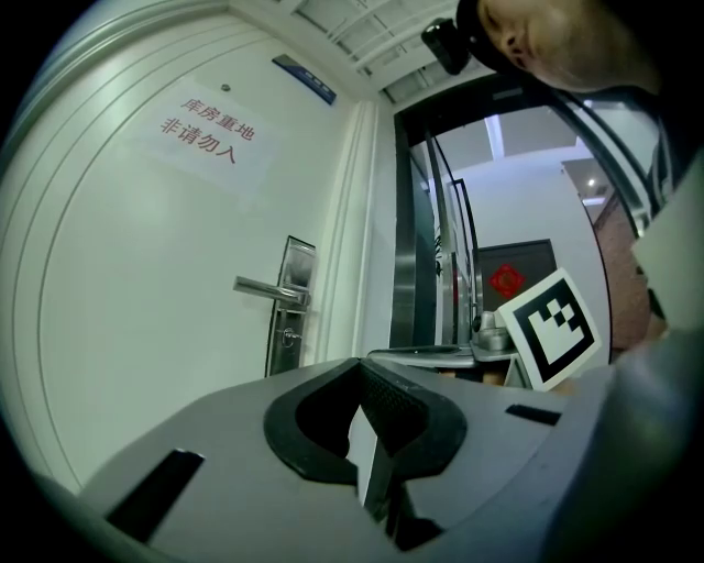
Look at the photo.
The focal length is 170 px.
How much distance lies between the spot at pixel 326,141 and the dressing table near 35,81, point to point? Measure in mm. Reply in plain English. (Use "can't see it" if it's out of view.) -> can't see it
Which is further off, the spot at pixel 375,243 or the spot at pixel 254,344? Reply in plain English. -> Farther: the spot at pixel 375,243
